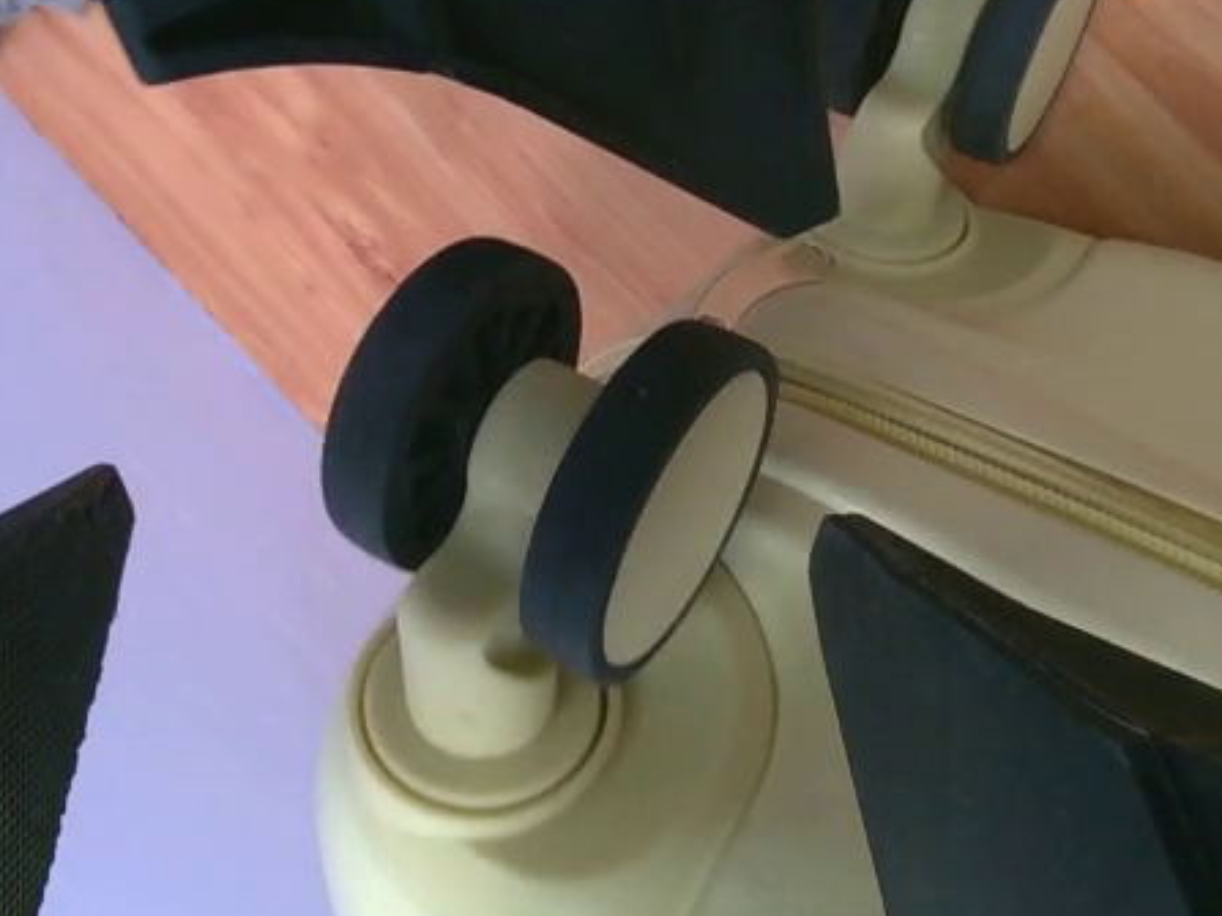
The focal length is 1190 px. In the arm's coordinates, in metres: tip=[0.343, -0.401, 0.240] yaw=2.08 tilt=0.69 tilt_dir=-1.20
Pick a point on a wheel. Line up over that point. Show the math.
Wheel: at (660, 466)
Spot straight below the gripper: (631, 364)
Error right in the picture ≈ 0.011 m
Error up in the picture ≈ -0.007 m
Picture right, in the arm's axes = (cos(yaw), sin(yaw)) = (cos(2.08), sin(2.08)) = (-0.487, 0.873)
Picture up, in the arm's axes = (-sin(yaw), cos(yaw)) = (-0.873, -0.487)
Move = error right * picture right + error up * picture up = 0.011 * (-0.487, 0.873) + (-0.007) * (-0.873, -0.487) = (0.001, 0.013) m
Target = tip + move = (0.343, -0.401) + (0.001, 0.013) = (0.344, -0.388) m
Distance to move = sqrt(0.001^2 + 0.013^2) = 0.013 m
Lined up already (within 0.02 m)? 0.013 < 0.02, so yes
